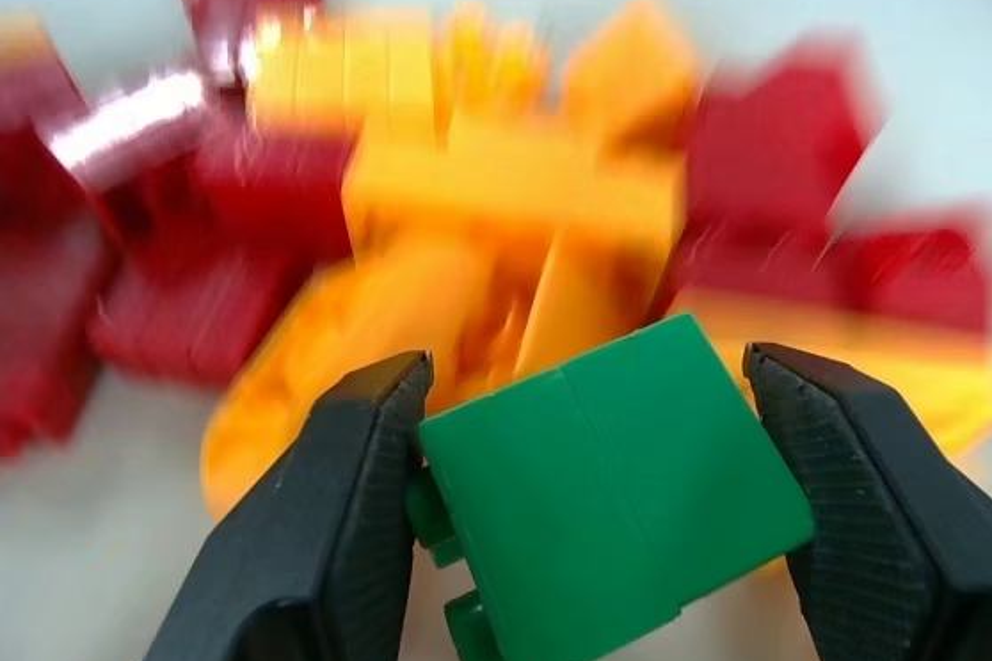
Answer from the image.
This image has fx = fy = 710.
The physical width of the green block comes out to 37 mm.
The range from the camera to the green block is 79 mm.
